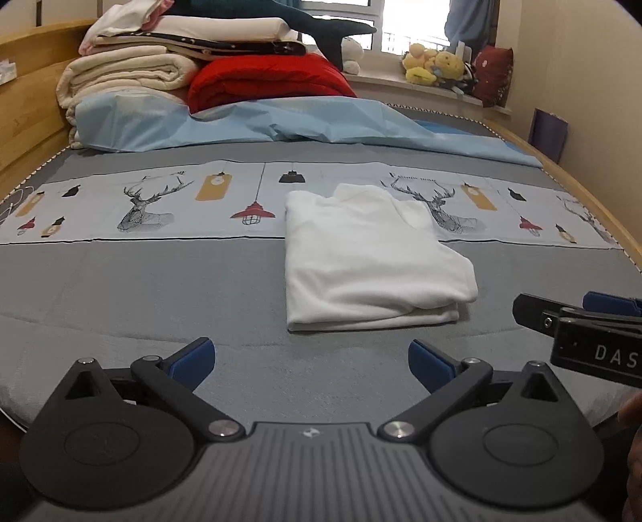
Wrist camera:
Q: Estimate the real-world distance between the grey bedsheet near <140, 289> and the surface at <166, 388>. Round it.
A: 14 in.
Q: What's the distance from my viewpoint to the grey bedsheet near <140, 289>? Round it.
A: 15 in.
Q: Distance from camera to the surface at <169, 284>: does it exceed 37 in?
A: No.
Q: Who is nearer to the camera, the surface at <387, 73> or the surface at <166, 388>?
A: The surface at <166, 388>.
